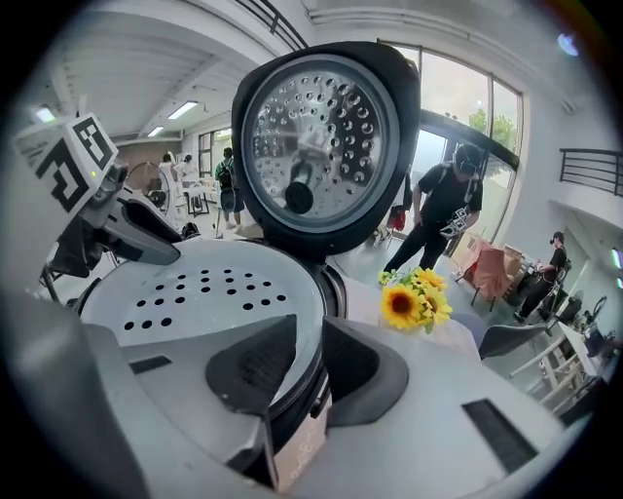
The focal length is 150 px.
Measure the surface at column 276, row 304 to the surface at column 364, row 216, straight line. (in mm) Return JSON.
Answer:
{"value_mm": 143}
Give me the range from the camera to the surface at column 272, row 121. (in mm) Return JSON.
Answer:
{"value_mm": 169}
How far back from the lens is the surface at column 364, row 216, in mm? Return JSON.
Answer:
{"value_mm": 161}
Distance from the surface at column 405, row 194 to the surface at column 272, row 121, in mm? Return JSON.
Answer:
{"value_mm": 2647}
How far back from the lens is the surface at column 405, row 194, in mm? Return JSON.
Answer:
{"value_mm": 2135}
